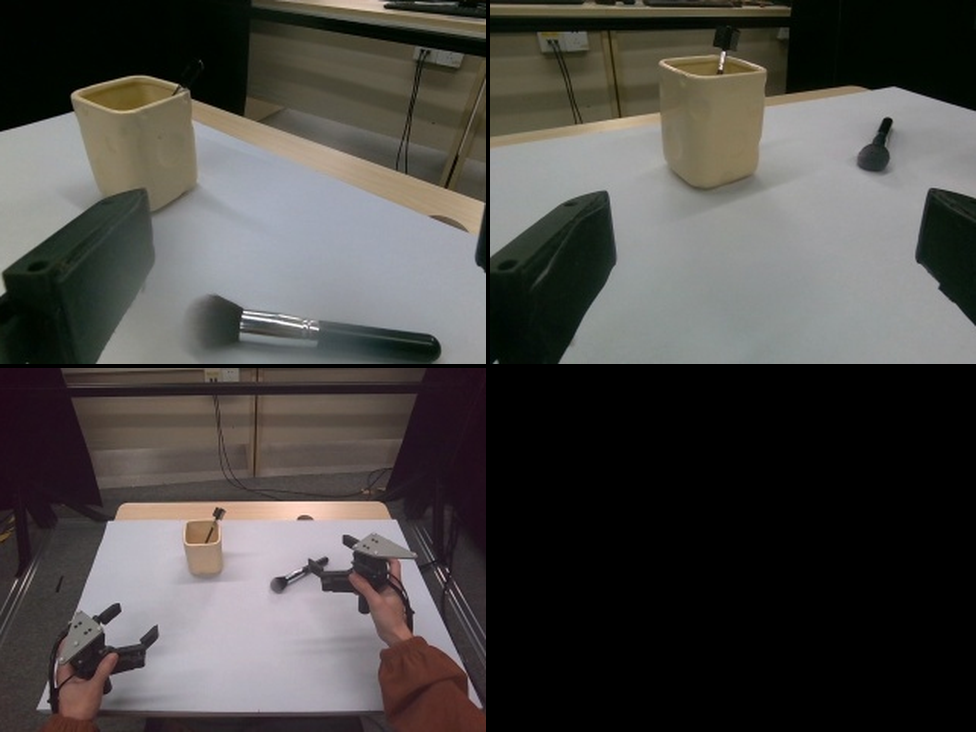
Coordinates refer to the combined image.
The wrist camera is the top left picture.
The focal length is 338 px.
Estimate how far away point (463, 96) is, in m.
1.26
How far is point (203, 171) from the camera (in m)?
0.40
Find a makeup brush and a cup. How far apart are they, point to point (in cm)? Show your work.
Makeup brush: pixel (313, 332), depth ≈ 21.4 cm
Cup: pixel (138, 135), depth ≈ 27.6 cm
Offset in the image plane ≈ 19.2 cm
Depth offset = 27.6 - 21.4 = 6.2 cm
Straight-line distance = sqrt(offset in the image plane^2 + depth offset^2) = sqrt(19.2^2 + 6.2^2) = 20.2 cm
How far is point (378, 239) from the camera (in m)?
0.31
